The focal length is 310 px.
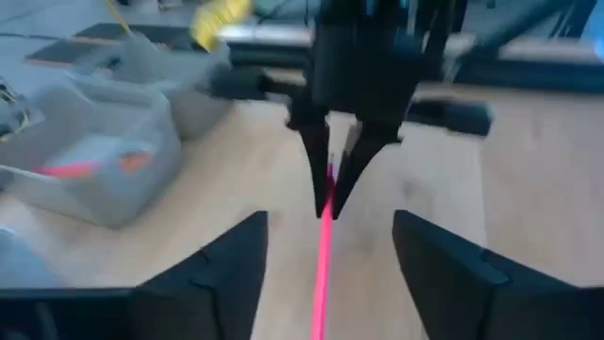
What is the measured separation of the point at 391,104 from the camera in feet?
0.475

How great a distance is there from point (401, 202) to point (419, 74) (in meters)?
0.193

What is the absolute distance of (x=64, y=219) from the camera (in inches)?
12.93

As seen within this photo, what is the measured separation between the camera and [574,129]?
0.359m

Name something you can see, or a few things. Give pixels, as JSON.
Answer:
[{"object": "stick", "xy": [320, 260]}]

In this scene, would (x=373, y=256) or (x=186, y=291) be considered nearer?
(x=186, y=291)

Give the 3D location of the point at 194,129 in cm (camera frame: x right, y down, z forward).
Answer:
(-14.5, -5.7, 40.3)

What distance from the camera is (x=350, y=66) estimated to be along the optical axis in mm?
139

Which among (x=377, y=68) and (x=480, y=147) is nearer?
(x=377, y=68)

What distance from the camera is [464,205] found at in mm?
297

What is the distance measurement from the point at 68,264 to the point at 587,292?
37.0 centimetres

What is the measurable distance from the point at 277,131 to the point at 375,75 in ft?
0.922

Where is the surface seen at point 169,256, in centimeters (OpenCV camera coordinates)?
(-12.7, 7.9, 28.6)

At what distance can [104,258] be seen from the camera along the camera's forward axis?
29.1cm

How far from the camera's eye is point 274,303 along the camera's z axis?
245mm

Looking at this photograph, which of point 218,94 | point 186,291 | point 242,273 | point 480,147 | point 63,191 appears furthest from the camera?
point 480,147

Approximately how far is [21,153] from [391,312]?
18.31 inches

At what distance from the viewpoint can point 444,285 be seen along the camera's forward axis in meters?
0.074
